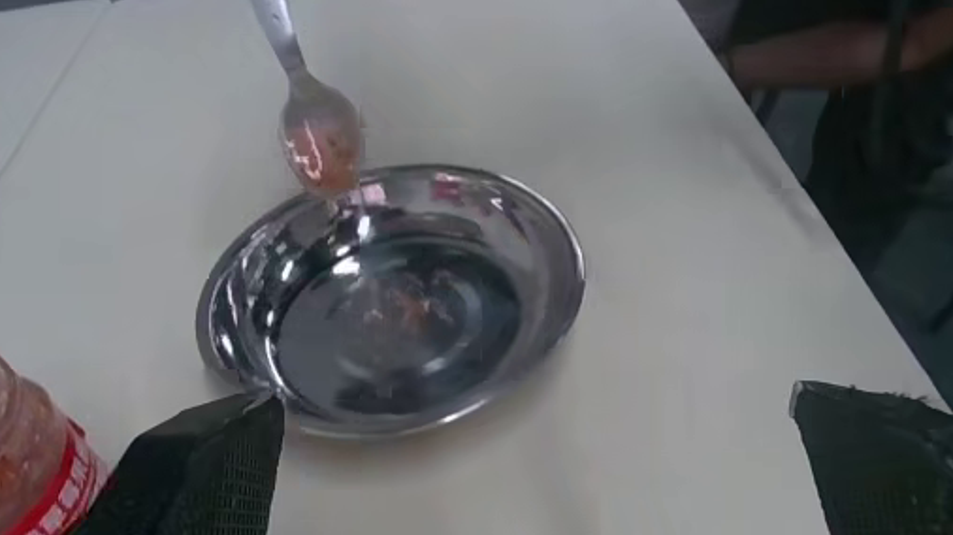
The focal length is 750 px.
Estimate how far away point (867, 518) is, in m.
0.083
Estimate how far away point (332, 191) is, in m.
0.258
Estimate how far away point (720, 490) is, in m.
0.223
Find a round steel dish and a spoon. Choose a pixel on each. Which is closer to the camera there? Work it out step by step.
Round steel dish: at (394, 306), depth ≈ 28.9 cm
Spoon: at (319, 121), depth ≈ 24.4 cm
Compare the depths: 24.4 < 28.9
Closer: spoon
